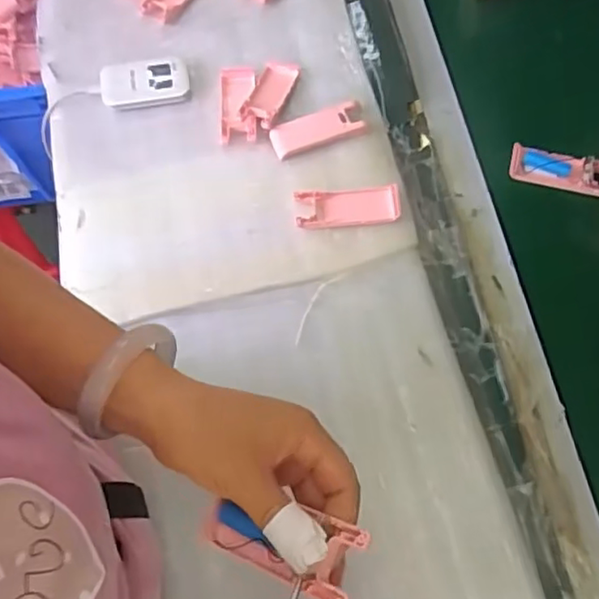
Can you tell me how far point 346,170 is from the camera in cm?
64.6

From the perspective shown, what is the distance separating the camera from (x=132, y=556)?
1.319 feet

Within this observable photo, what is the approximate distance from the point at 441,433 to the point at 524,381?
3.47 inches

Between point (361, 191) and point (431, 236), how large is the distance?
85mm

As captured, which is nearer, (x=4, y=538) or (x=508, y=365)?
(x=4, y=538)

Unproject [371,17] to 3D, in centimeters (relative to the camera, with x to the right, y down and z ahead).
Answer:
(8.6, -33.0, 75.1)

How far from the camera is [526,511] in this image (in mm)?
512

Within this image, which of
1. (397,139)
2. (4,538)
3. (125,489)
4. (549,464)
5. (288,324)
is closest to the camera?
(4,538)

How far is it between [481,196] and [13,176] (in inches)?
26.74

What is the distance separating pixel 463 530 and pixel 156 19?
2.163 ft

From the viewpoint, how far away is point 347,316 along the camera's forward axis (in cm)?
59.1

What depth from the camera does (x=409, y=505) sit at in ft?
1.718

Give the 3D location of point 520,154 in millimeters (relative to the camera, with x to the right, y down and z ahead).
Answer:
(233, -151, 657)

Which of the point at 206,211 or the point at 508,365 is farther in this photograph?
the point at 206,211

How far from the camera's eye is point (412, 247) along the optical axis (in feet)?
2.027

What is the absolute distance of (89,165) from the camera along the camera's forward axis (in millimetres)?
677

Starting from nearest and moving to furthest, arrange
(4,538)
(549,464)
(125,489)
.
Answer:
(4,538), (125,489), (549,464)

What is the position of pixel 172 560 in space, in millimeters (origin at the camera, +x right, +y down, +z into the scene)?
(-108, 224, 512)

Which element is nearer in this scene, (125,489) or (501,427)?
(125,489)

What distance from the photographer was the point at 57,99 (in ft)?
2.341

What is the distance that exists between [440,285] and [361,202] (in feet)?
0.382

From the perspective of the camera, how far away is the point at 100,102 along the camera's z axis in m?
0.701

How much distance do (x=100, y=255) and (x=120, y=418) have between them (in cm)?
31.3
